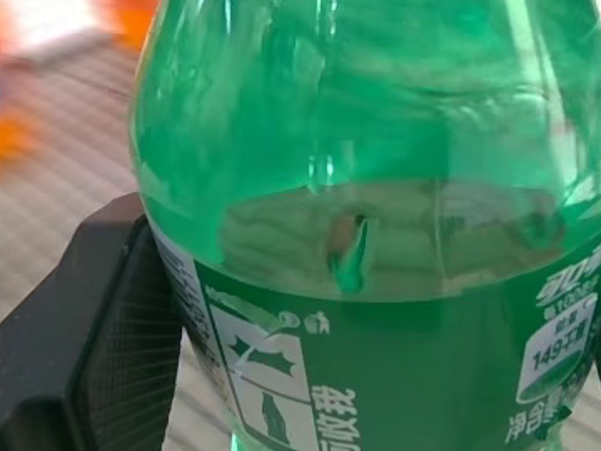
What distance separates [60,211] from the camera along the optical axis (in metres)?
0.325

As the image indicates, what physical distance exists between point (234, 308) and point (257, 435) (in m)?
0.023

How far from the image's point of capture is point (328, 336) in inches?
2.51

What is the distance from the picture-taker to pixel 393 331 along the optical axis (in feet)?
0.205

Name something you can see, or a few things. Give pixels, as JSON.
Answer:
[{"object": "green soda bottle", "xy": [391, 182]}]

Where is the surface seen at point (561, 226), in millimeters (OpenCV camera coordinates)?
(25, 0, 61)

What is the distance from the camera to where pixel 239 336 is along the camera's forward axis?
0.068m

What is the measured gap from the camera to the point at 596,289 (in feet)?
0.226

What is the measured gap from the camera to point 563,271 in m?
0.063

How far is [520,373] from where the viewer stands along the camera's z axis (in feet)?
0.227

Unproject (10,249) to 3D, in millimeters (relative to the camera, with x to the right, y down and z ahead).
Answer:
(-133, 11, 306)

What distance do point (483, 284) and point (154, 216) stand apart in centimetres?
3.4

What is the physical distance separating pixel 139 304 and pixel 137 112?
2.0 cm

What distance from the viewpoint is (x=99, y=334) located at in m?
0.064
